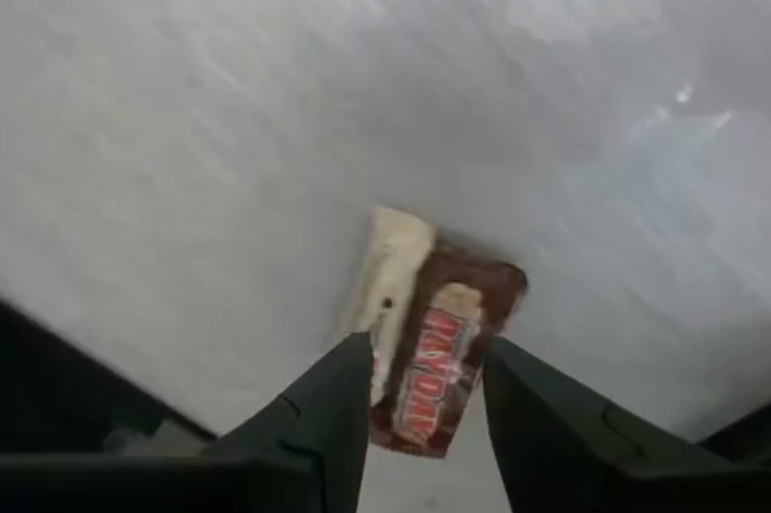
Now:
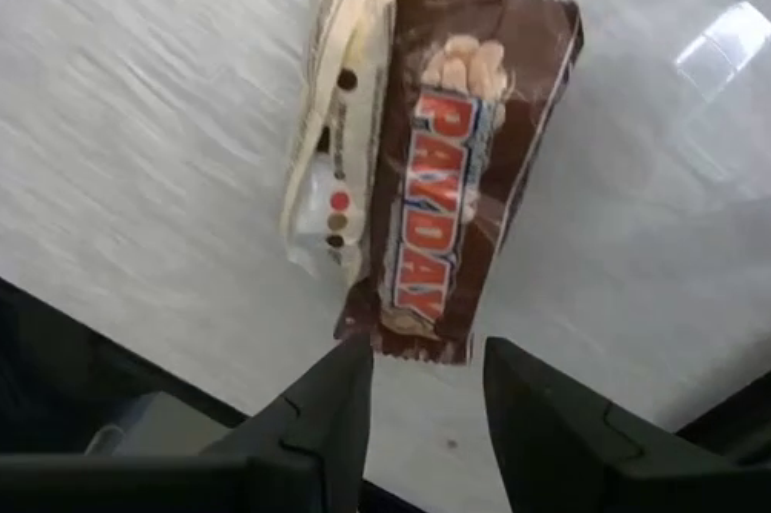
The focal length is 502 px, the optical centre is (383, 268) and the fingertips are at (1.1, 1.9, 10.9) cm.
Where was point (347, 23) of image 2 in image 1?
[392, 273]
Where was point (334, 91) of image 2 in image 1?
[380, 306]
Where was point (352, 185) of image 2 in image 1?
[383, 354]
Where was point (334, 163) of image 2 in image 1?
[374, 342]
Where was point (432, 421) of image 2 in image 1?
[418, 487]
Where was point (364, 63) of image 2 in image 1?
[398, 295]
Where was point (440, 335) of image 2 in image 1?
[428, 445]
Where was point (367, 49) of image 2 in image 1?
[401, 288]
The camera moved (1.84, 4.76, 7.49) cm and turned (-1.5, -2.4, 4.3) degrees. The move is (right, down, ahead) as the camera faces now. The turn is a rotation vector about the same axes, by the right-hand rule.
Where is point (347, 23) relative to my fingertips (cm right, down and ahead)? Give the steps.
Match in image 1: (392, 273)
Lens distortion: small
Corrected for the turn = (392, 273) rotated by (1.5, 2.4, -4.3) degrees = (413, 258)
Disparity in y = 258 − 23 = 235 px
Pixels from centre = 258 − 268 = -10 px
Depth = (focal length × move down − pixels from centre × move ahead) / disparity = (502 × 4.76 − (-10) × 7.49) / 235 = (2389.52 − (-74.9)) / 235 = 2464.42 / 235 = 10.5 cm
Right of the camera = (x − centre x) × depth / focal length = (347 − 383) × 10.5 / 502 = -0.8 cm
Down from the camera = (y − centre y) × depth / focal length = (23 − 268) × 10.5 / 502 = -5.1 cm
From the fingertips = (right, down, depth) − fingertips = (-0.8, -5.1, 10.5) − (1.1, 1.9, 10.9) = (-1.9, -7.0, -0.4) cm
Between the fingers? no
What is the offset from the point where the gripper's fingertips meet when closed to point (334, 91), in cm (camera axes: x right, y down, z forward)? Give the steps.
Match in image 1: (380, 306)
Lens distortion: small
Corrected for the turn = (380, 306) rotated by (1.5, 2.4, -4.3) degrees = (403, 292)
Disparity in y = 292 − 91 = 201 px
Pixels from centre = 292 − 268 = 24 px
Depth = (focal length × move down − pixels from centre × move ahead) / disparity = (502 × 4.76 − 24 × 7.49) / 201 = (2389.52 − 179.76) / 201 = 2209.76 / 201 = 11.0 cm
Right of the camera = (x − centre x) × depth / focal length = (334 − 383) × 11.0 / 502 = -1.1 cm
Down from the camera = (y − centre y) × depth / focal length = (91 − 268) × 11.0 / 502 = -3.9 cm
From the fingertips = (right, down, depth) − fingertips = (-1.1, -3.9, 11.0) − (1.1, 1.9, 10.9) = (-2.2, -5.8, 0.1) cm
Between the fingers? no
